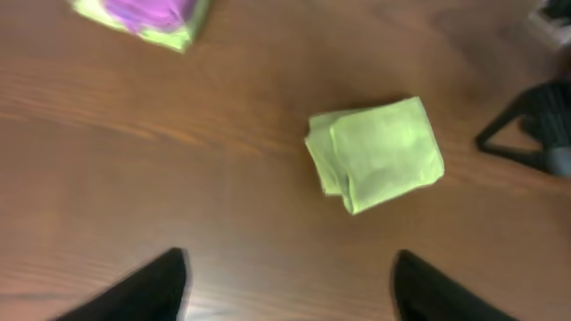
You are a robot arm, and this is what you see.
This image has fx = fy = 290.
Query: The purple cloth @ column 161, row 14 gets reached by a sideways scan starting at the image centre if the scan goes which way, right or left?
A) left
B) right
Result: A)
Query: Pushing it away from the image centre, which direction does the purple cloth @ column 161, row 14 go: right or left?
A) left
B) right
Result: A)
